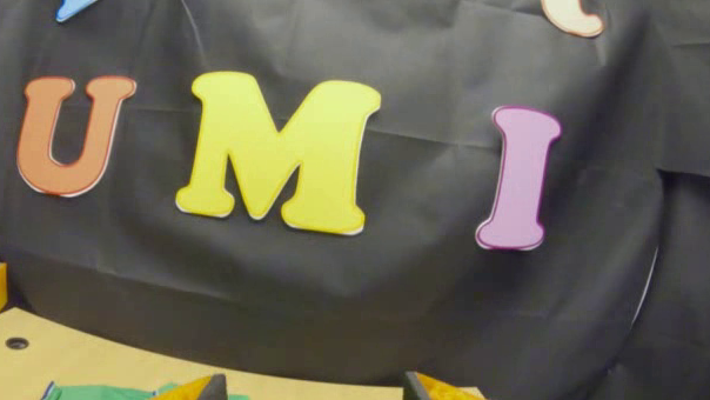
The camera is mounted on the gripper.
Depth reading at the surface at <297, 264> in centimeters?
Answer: 65.3
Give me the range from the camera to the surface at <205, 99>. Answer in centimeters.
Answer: 66.2
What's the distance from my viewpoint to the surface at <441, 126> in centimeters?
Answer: 69.2
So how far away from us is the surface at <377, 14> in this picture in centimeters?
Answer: 71.9
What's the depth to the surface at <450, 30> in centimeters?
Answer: 72.5
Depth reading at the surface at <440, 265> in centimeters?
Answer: 67.4
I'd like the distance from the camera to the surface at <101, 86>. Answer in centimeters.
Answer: 62.6
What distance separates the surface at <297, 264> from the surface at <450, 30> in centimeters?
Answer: 63.2
